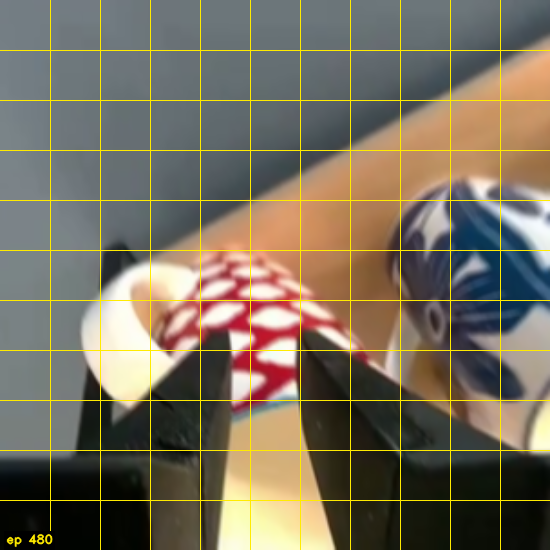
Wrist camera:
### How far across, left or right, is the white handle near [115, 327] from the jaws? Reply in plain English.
My estimate is 4.2 cm to the left.

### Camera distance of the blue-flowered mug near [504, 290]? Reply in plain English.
Roughly 15.4 cm.

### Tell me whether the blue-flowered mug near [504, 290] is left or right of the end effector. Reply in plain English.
For the blue-flowered mug near [504, 290], it's right.

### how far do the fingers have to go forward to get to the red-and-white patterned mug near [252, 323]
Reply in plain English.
About 4.5 cm along the axis.

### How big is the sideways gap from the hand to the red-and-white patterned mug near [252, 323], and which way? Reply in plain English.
Probably 0.2 cm to the left.

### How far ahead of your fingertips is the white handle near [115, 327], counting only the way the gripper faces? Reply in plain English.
Around 3.3 cm forward.

